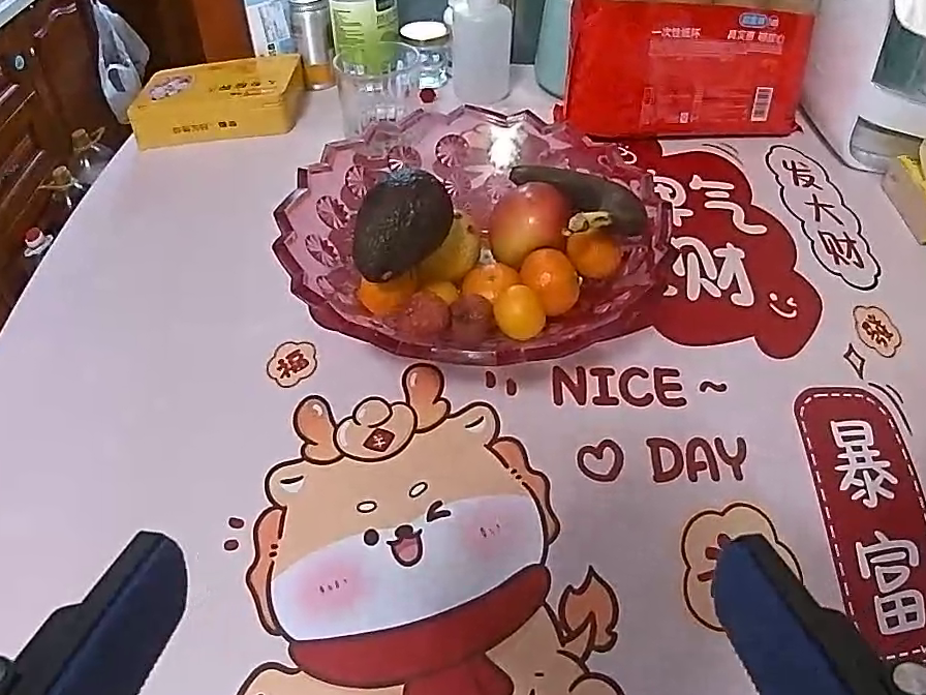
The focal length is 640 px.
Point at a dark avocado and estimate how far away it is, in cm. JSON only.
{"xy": [403, 220], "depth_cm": 36.1}
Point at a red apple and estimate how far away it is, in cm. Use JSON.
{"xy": [529, 220], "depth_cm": 43.1}
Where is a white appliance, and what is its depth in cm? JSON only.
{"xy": [886, 90], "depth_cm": 49.3}
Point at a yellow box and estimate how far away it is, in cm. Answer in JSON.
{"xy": [230, 99], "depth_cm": 58.5}
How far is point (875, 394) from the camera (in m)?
0.405
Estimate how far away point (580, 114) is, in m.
0.583
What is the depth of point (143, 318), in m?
0.461
